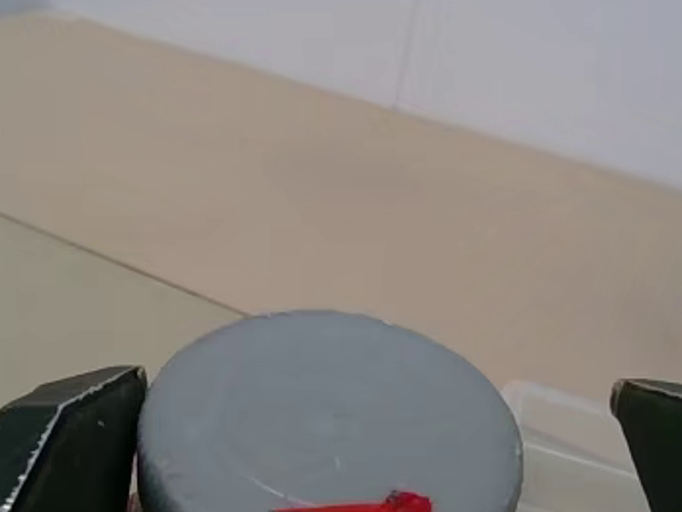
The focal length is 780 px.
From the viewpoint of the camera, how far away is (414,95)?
72.1 cm

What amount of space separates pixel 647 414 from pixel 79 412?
6.5cm

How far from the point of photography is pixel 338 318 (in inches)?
3.87

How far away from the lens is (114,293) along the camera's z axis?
363 mm

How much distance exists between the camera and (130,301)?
35.8 centimetres

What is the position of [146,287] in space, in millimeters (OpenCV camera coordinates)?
(-94, 15, 372)

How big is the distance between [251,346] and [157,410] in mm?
15

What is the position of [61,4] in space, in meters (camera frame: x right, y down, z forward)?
(-0.291, -0.261, 0.820)

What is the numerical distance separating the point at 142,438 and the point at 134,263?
12.55 inches

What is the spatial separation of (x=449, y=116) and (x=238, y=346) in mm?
645

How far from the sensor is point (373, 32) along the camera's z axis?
2.349ft

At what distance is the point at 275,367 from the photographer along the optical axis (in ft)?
0.295

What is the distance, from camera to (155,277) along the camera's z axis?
0.382 m

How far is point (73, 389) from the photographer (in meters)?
0.080

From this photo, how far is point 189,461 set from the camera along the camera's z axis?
0.248ft

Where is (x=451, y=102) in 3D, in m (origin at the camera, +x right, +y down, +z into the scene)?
(0.099, -0.136, 0.710)
